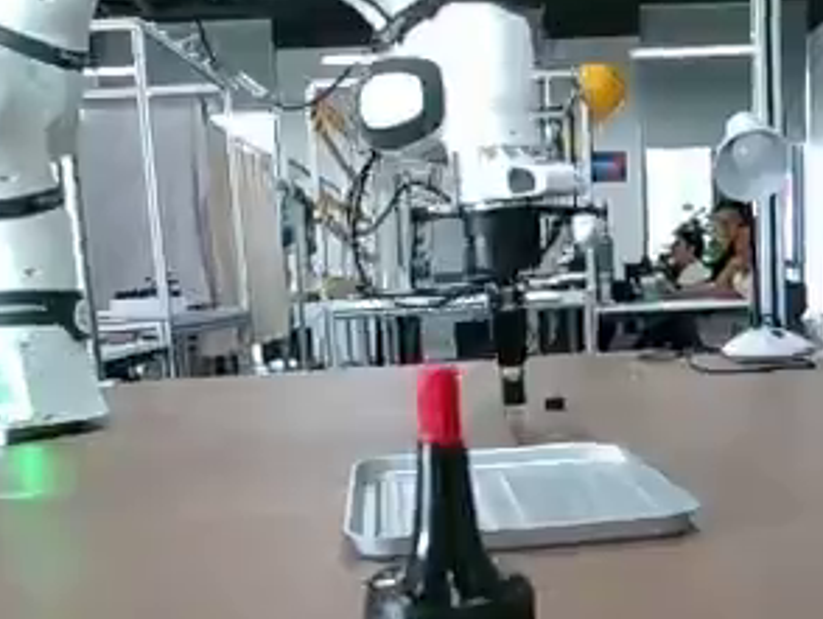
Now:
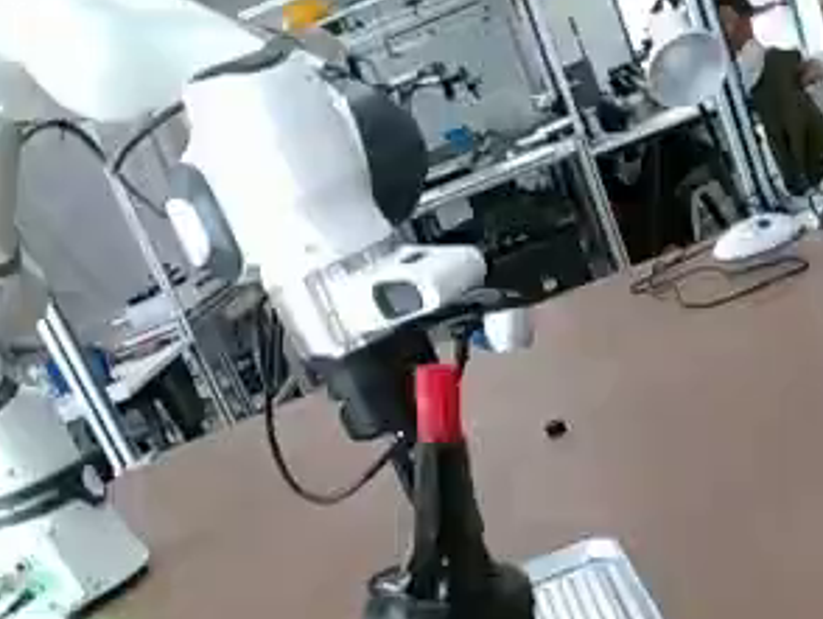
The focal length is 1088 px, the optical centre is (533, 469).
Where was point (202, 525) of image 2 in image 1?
[166, 413]
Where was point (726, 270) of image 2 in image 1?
[735, 360]
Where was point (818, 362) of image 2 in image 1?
out of view
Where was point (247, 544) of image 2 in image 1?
[215, 424]
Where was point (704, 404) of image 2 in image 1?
[709, 411]
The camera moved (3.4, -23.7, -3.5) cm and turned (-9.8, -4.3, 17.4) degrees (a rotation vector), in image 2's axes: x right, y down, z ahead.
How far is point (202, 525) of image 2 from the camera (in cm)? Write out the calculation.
Match in image 1: (166, 413)
Lens distortion: small
Corrected for the turn = (166, 413) rotated by (9.8, 4.3, -17.4) degrees = (221, 330)
Shift in y = 330 - 525 = -195 px
Pixels from centre = 330 - 469 = -139 px
Depth = (focal length * move down - pixels from centre * move ahead) / shift = (1088 * (-23.7) - (-139) * (-3.5)) / (-195) = (-25785.6 - 486.5) / (-195) = -26272.1 / (-195) = 134.7 cm
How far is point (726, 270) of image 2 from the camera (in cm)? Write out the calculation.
Match in image 1: (735, 360)
Lens distortion: small
Corrected for the turn = (735, 360) rotated by (9.8, 4.3, -17.4) degrees = (756, 94)
Shift in y = 94 - 270 = -176 px
Pixels from centre = 94 - 469 = -375 px
Depth = (focal length * move down - pixels from centre * move ahead) / shift = (1088 * (-23.7) - (-375) * (-3.5)) / (-176) = (-25785.6 - 1312.5) / (-176) = -27098.1 / (-176) = 154.0 cm
